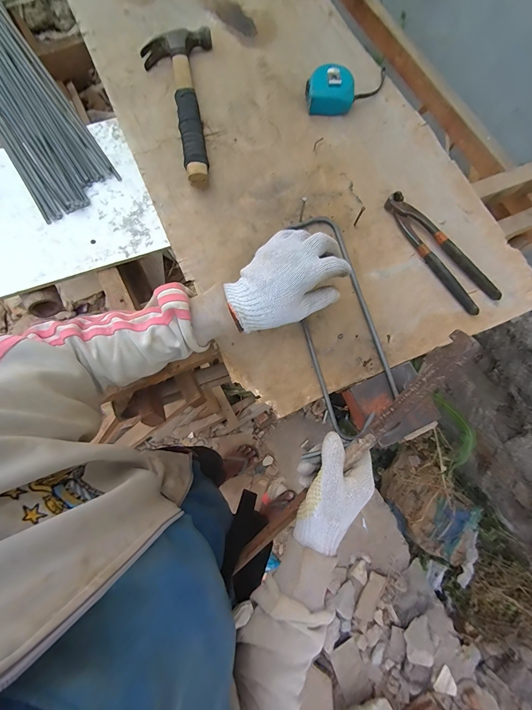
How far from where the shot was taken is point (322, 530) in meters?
0.344

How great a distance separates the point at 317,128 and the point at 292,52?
18.8 cm

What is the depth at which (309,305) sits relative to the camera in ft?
1.214

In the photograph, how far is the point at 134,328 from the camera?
346mm

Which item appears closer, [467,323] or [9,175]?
[467,323]

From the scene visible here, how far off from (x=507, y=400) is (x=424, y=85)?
46.52 inches

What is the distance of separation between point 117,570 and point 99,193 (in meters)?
0.546

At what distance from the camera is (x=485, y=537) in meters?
1.603

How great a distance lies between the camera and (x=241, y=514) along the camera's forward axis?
592mm

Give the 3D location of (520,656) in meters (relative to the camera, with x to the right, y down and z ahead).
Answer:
(1.299, 1.534, 1.513)

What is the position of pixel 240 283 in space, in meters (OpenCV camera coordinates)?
(-0.031, -0.088, 0.364)

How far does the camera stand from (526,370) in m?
1.114

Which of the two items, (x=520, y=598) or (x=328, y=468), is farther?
(x=520, y=598)

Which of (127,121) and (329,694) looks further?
(329,694)

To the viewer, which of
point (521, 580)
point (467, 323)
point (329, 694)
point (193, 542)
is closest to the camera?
point (193, 542)

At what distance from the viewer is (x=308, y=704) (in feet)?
3.495

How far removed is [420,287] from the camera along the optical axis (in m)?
0.461

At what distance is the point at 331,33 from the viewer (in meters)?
0.577

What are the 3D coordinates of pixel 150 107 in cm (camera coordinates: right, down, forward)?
(-20.8, -44.5, 53.4)

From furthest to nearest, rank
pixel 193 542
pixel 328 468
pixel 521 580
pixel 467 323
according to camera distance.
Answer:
pixel 521 580 > pixel 467 323 > pixel 328 468 > pixel 193 542

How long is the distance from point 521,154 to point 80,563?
1.316 m

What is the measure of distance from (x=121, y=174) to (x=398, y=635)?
174.6 centimetres

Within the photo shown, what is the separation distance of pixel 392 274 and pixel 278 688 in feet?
1.738
